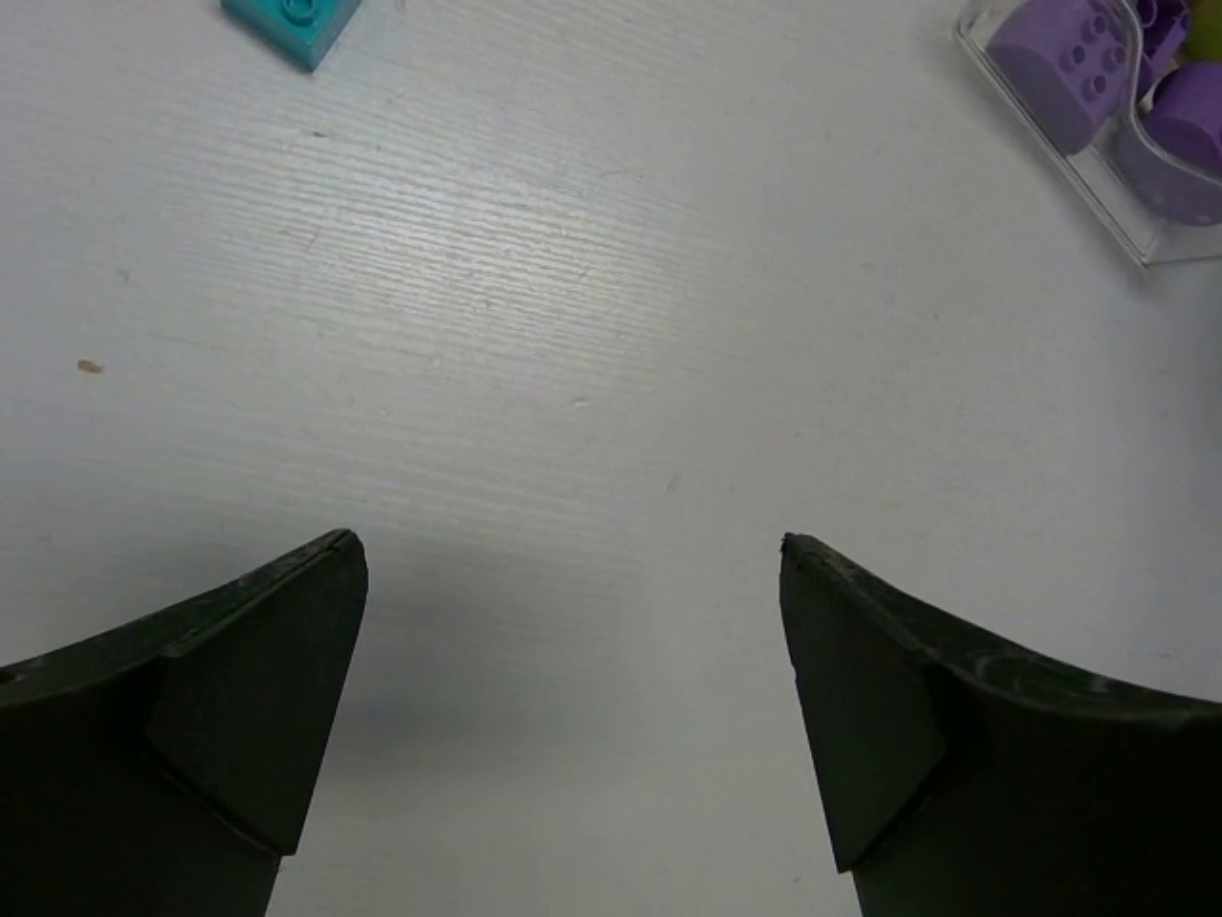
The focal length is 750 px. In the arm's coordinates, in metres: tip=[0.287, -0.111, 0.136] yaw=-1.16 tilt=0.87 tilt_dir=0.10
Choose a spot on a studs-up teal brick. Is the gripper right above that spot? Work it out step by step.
Studs-up teal brick: at (298, 33)
Where the gripper would land: (463, 490)
Gap right in the image ≈ -0.051 m
Gap up in the image ≈ 0.140 m
Image right, in the arm's axes = (cos(yaw), sin(yaw)) = (cos(-1.16), sin(-1.16)) = (0.399, -0.917)
Image up, in the arm's axes = (-sin(yaw), cos(yaw)) = (0.917, 0.399)
Move = gap right × image right + gap up × image up = -0.051 × (0.399, -0.917) + 0.140 × (0.917, 0.399) = (0.108, 0.103) m
Target = tip + move = (0.287, -0.111) + (0.108, 0.103) = (0.395, -0.008) m
Distance to move = √(0.108² + 0.103²) = 0.149 m
Lined up (within 0.02 m)? 0.149 ≥ 0.02, so no
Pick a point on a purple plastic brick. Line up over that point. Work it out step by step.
Purple plastic brick: at (1058, 52)
Where the gripper would land: (463, 490)
Gap right in the image ≈ 0.235 m
Gap up in the image ≈ 0.174 m
Image right, in the arm's axes = (cos(yaw), sin(yaw)) = (cos(-1.16), sin(-1.16)) = (0.399, -0.917)
Image up, in the arm's axes = (-sin(yaw), cos(yaw)) = (0.917, 0.399)
Move = gap right × image right + gap up × image up = 0.235 × (0.399, -0.917) + 0.174 × (0.917, 0.399) = (0.253, -0.146) m
Target = tip + move = (0.287, -0.111) + (0.253, -0.146) = (0.540, -0.257) m
Distance to move = √(0.253² + (-0.146)²) = 0.292 m
Lined up before the move (within 0.02 m)? 0.292 ≥ 0.02, so no
